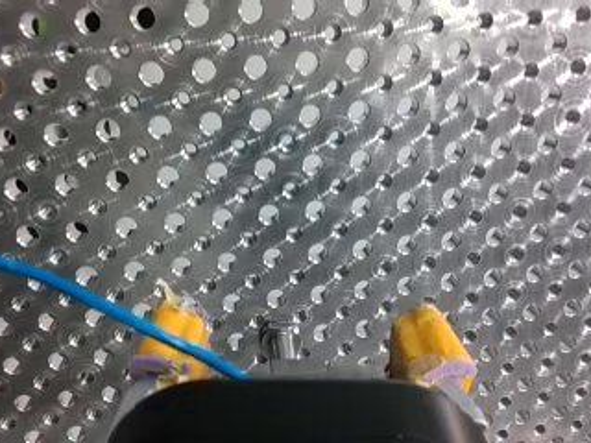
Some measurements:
<question>How far is the spot at (241,128) from me, looking through this camera?</question>
<answer>22.6 centimetres</answer>
<question>Do you think the spot at (23,416) or the spot at (124,124) is closer to the camera?</question>
<answer>the spot at (124,124)</answer>
<question>Depth reading at the spot at (139,74)?</question>
<answer>21.6 centimetres</answer>
